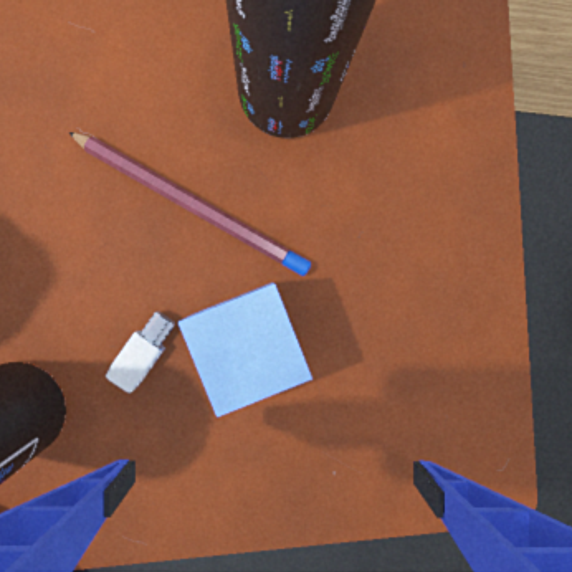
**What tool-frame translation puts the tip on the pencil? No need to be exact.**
Left by 44 millimeters, up by 114 millimeters, forward by 74 millimeters

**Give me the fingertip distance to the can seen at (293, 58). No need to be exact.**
150 millimeters

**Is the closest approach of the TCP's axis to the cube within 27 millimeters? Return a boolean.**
False

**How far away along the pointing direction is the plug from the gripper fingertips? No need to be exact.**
71 millimeters

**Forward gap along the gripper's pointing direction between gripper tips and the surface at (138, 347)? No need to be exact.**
71 millimeters

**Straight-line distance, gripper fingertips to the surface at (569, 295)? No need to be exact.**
206 millimeters

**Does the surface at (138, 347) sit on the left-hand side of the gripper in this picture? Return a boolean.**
True

